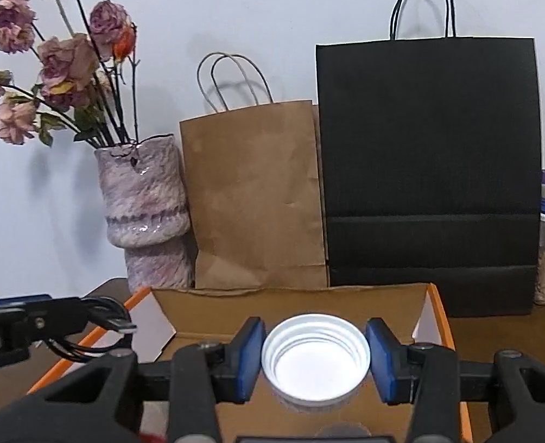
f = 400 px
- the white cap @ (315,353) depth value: 0.130 meters
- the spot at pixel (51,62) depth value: 0.404 meters
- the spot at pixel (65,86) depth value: 0.425 meters
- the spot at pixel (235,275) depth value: 0.564 meters
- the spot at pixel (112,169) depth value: 0.523 meters
